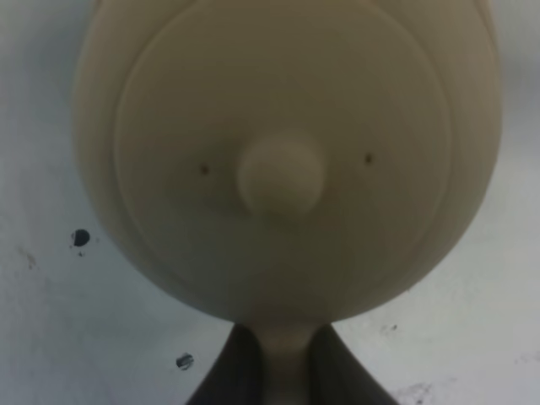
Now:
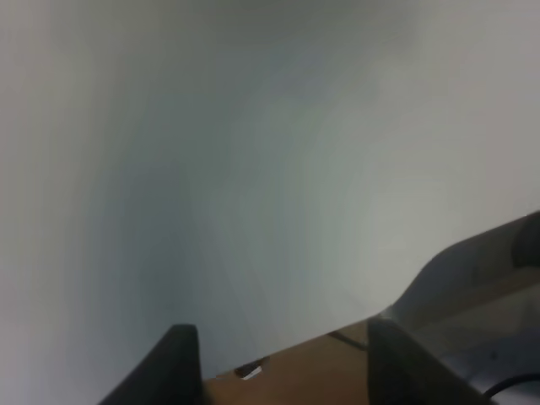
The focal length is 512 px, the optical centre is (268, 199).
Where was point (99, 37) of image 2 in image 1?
out of view
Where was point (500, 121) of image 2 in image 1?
out of view
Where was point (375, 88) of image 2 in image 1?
out of view
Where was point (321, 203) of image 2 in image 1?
out of view
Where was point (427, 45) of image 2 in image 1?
out of view
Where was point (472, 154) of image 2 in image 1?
out of view
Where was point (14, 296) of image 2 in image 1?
out of view
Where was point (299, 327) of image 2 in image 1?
out of view
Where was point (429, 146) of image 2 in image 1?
out of view
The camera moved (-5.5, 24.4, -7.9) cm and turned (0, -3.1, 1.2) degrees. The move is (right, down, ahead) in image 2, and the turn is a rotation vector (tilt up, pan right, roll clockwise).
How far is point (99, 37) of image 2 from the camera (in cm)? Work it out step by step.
Match in image 1: out of view, so can't triangulate
Depth by eye ≈ 28.1 cm
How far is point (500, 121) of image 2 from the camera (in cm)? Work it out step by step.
Match in image 1: out of view, so can't triangulate
Depth by eye ≈ 27.5 cm
